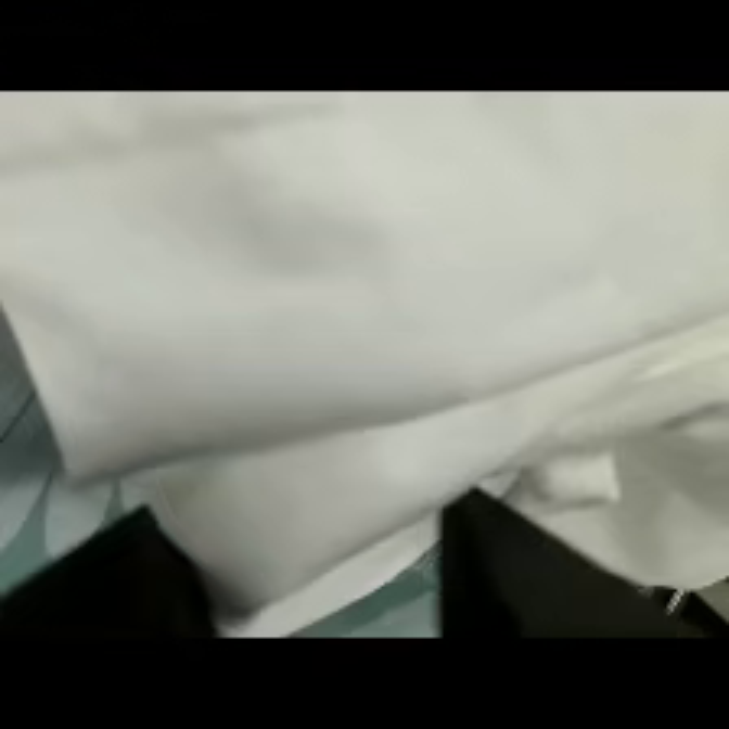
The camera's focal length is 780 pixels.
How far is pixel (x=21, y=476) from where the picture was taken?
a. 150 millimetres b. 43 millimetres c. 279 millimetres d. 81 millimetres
a. 150 millimetres

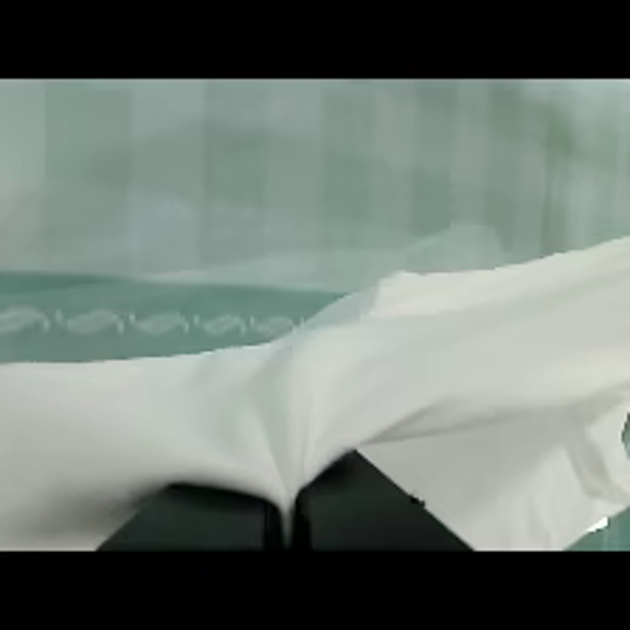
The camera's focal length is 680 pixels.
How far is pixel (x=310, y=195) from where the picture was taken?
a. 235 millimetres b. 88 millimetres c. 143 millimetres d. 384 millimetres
d. 384 millimetres

